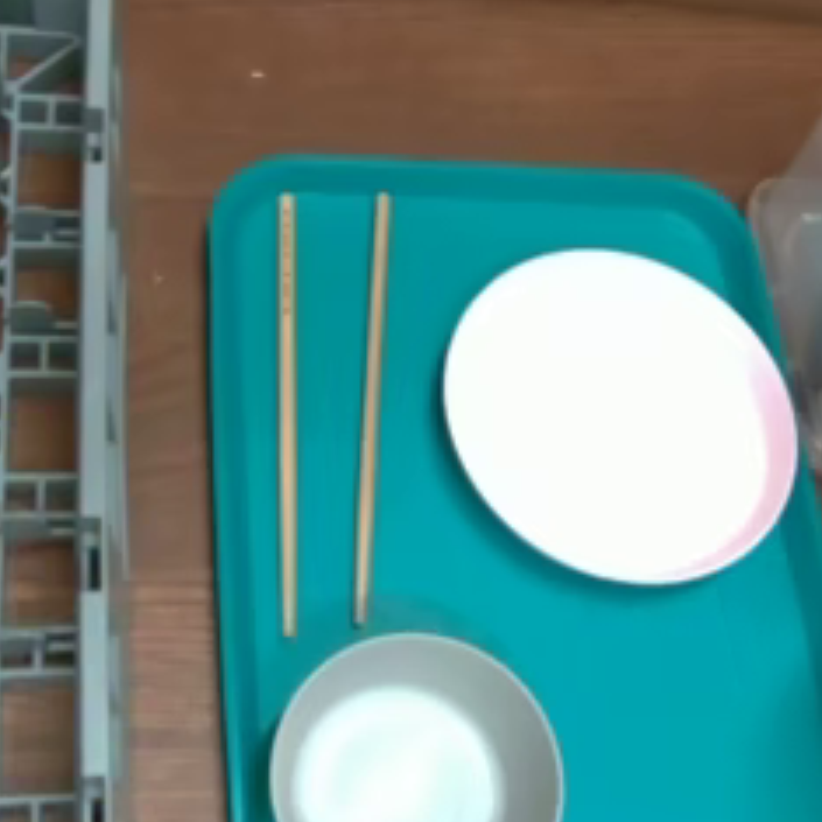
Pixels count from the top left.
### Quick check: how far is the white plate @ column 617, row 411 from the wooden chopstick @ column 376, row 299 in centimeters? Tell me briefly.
~13.7 cm

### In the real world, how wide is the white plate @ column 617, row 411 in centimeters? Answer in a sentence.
I'd estimate 18.7 cm.

